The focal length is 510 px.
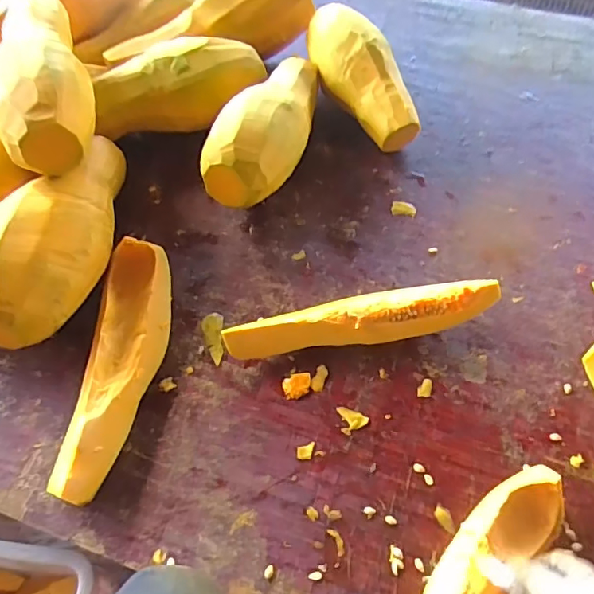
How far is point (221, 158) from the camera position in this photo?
2.020ft

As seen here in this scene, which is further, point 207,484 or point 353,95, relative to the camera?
point 353,95

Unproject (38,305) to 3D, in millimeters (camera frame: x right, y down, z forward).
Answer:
(-272, 9, 534)

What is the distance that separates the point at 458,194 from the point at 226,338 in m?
0.400

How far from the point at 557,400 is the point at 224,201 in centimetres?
46.4

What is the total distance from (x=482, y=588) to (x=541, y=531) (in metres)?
0.093

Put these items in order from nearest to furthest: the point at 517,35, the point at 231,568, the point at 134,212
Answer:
1. the point at 231,568
2. the point at 134,212
3. the point at 517,35

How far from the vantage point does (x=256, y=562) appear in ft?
1.638

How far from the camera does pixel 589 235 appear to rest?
0.688 metres

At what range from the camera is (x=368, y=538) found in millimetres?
507

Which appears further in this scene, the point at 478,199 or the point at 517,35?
the point at 517,35

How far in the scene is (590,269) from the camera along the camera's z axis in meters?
0.661

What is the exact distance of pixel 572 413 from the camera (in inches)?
22.37

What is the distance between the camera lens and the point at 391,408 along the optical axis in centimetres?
57.7

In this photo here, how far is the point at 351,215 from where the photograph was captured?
716 millimetres

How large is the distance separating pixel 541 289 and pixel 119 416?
53.2 centimetres

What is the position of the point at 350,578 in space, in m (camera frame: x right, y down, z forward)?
(0.052, 0.273, 0.490)

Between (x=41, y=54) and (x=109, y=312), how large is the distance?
30.2 centimetres

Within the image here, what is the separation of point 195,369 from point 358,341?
0.647 feet

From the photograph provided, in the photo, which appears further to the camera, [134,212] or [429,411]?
[134,212]

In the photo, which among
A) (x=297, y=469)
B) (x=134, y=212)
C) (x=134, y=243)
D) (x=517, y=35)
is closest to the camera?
(x=297, y=469)

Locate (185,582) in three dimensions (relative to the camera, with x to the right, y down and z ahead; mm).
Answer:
(-93, 237, 421)

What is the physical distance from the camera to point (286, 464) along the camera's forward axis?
1.800 ft
